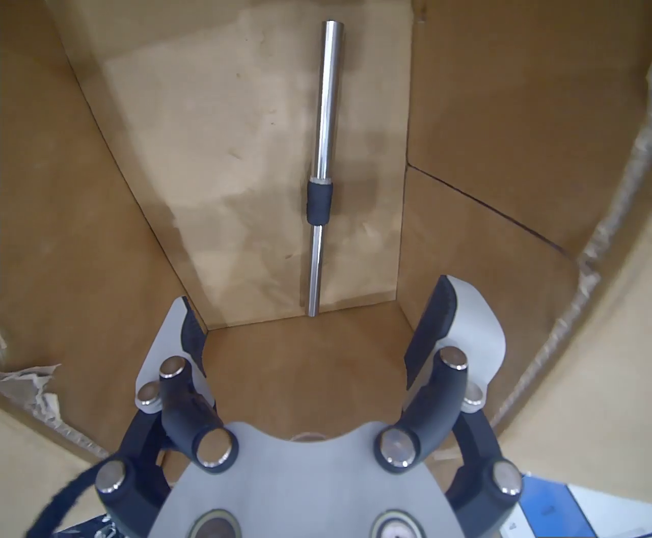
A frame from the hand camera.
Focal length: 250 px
Give the 3D distance separating the polished metal rod at [322, 153] and the spot at [418, 223].
1. 9.3 centimeters
2. 4.5 centimeters
-> 1.
Give the 3D distance separating the spot at [193, 99] and the spot at [567, 387].
1. 25.3 centimeters
2. 13.4 centimeters
-> 1.
Give the 3D distance separating the spot at [144, 431] and the spot at [526, 27].
1. 18.2 centimeters
2. 40.0 centimeters
-> 1.
Give the 3D distance separating the spot at [530, 417] and the spot at [346, 22].
1. 10.6 centimeters
2. 15.9 centimeters
3. 7.0 centimeters
4. 23.8 centimeters
-> 4.
For this image, determine the depth of the spot at [567, 387].
1. 2.6 centimeters
2. 15.2 centimeters
3. 8.5 centimeters
4. 4.7 centimeters
-> 3.
Tell me the depth offset from the spot at [526, 27] to the spot at [418, 223].
1. 12.3 centimeters
2. 4.3 centimeters
3. 7.3 centimeters
-> 1.
How much extra depth does the spot at [193, 99] have over the spot at [144, 431]?
1. 18.7 centimeters
2. 9.0 centimeters
3. 80.9 centimeters
4. 39.0 centimeters
-> 2.
